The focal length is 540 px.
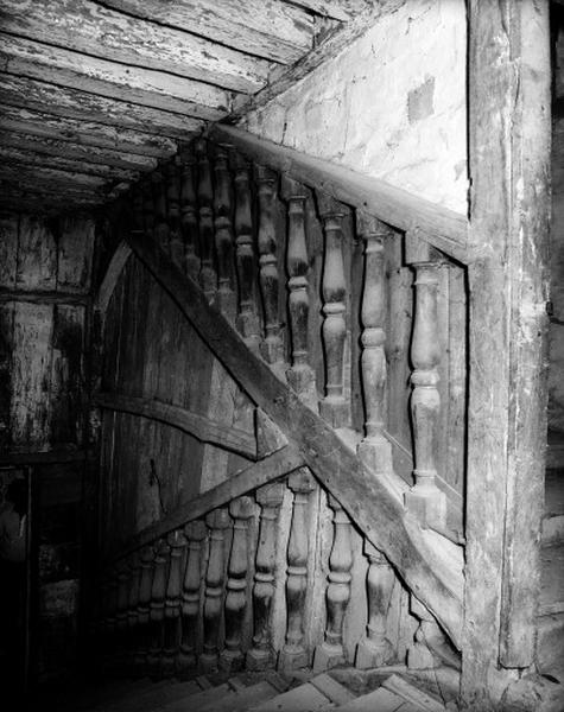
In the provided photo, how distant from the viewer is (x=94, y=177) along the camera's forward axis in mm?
3410

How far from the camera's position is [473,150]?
1.42m

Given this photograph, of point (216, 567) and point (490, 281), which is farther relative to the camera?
point (216, 567)

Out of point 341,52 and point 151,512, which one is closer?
point 341,52

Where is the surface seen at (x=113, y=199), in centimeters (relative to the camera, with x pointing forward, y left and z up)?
(390, 123, 114)

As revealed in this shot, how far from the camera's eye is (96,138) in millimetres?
2775

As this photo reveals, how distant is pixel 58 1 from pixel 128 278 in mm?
2369

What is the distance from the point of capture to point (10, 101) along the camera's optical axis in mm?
2402

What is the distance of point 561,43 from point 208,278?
185 centimetres

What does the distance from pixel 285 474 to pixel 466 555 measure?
2.86 ft

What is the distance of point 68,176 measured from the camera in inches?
133

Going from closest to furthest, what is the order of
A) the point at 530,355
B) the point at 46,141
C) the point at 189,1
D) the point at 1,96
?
1. the point at 530,355
2. the point at 189,1
3. the point at 1,96
4. the point at 46,141

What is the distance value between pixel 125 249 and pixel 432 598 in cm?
327

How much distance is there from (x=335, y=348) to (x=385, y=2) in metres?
1.12

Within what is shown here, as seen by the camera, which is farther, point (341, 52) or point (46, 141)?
point (46, 141)

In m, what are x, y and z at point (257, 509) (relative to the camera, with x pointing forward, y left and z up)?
(2.57, 0.12, -0.74)

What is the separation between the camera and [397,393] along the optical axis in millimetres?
1786

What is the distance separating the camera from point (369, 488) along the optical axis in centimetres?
174

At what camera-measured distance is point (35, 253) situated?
14.0 feet

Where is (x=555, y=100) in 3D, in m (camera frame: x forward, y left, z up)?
(2.28, -1.16, 1.09)

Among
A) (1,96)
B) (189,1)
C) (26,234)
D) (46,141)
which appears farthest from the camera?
(26,234)

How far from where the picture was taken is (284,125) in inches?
88.8

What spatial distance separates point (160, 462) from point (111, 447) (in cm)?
99
